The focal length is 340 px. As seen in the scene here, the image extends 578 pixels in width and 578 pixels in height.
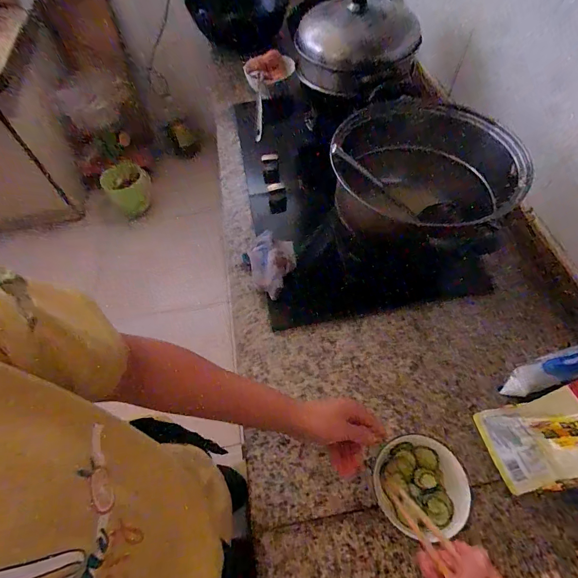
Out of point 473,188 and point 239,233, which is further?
point 239,233

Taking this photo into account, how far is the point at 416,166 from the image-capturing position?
0.563 meters

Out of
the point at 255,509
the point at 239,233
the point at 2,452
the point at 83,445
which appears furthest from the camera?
the point at 239,233

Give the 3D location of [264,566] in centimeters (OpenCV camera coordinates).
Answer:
(-3.2, 36.1, 44.8)

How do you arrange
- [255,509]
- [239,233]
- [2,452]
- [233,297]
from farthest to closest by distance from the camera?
[239,233] > [233,297] > [255,509] > [2,452]

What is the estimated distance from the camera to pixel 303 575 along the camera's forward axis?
0.442m

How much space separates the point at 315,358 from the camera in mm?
593

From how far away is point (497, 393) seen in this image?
1.797ft

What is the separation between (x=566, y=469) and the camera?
427 mm

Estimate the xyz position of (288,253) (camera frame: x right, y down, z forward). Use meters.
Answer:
(-0.001, -0.068, 0.664)

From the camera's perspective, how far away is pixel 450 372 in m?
0.570

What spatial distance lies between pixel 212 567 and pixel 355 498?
20.0 centimetres

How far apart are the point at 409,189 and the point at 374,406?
1.203 feet

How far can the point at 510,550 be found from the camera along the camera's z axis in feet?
1.461

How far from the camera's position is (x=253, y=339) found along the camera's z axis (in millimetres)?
616

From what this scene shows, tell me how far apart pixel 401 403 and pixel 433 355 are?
4.01 inches

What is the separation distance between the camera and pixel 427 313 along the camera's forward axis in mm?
623

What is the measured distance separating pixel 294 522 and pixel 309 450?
0.302ft

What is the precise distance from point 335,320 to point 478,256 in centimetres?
28.4

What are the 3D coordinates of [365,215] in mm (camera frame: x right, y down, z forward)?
(138, -134, 625)

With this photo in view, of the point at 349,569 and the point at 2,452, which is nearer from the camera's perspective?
the point at 2,452

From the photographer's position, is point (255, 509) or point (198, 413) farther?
point (255, 509)

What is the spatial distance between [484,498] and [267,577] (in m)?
0.313
